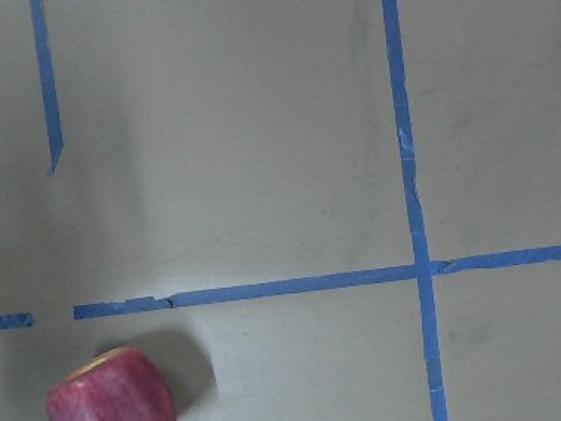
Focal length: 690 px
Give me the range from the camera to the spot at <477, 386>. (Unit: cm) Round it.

46 centimetres

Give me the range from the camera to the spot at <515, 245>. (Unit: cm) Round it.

45 centimetres

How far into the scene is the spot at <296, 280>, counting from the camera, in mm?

479 millimetres

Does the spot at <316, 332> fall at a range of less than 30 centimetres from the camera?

no

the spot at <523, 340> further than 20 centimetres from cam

yes

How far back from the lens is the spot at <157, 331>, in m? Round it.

0.50 metres

